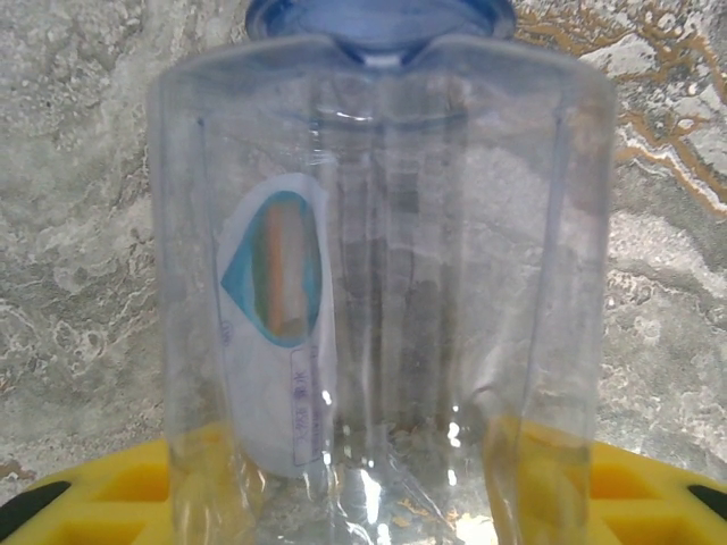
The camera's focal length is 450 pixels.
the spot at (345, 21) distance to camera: 0.088 m
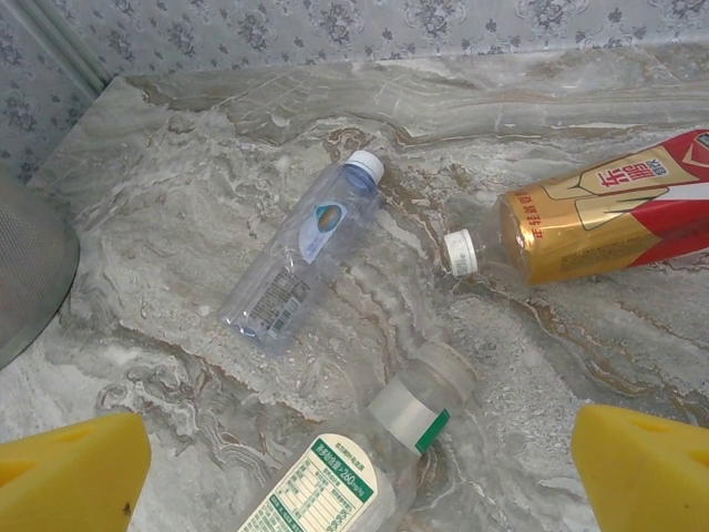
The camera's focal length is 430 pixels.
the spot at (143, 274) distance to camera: 0.413 m
